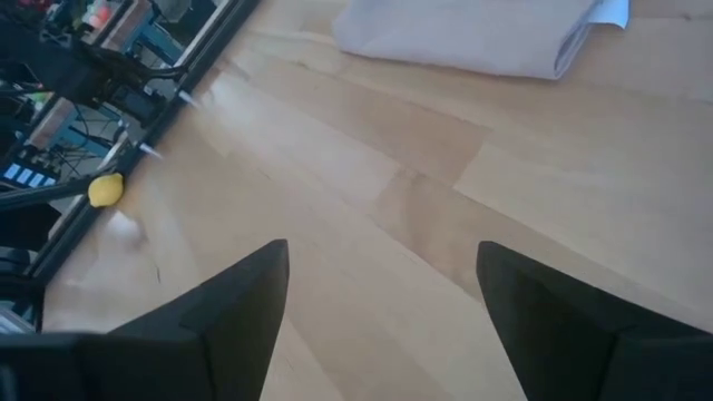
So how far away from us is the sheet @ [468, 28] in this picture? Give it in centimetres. 27.7 centimetres
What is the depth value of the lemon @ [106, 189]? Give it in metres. 0.570 metres
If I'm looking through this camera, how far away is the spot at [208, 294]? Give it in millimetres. 69 millimetres
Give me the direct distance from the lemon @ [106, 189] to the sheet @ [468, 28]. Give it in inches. 22.7 inches
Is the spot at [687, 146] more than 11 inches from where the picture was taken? nope
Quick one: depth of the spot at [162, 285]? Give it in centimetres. 39.2 centimetres
